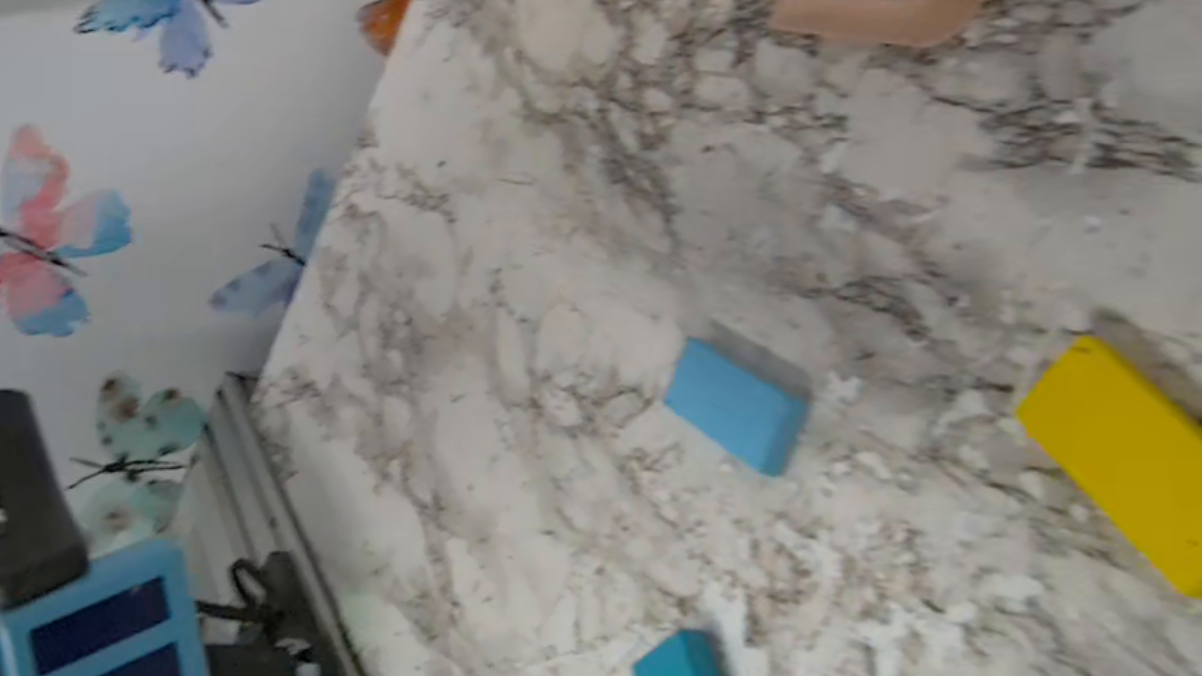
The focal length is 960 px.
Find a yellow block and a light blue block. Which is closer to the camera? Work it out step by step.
Yellow block: pixel (1110, 425), depth ≈ 25.8 cm
Light blue block: pixel (722, 396), depth ≈ 36.8 cm
Compare the depths: 25.8 < 36.8
Closer: yellow block
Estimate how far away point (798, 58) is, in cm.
40.0
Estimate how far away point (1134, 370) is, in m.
0.26
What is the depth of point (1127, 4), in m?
0.30
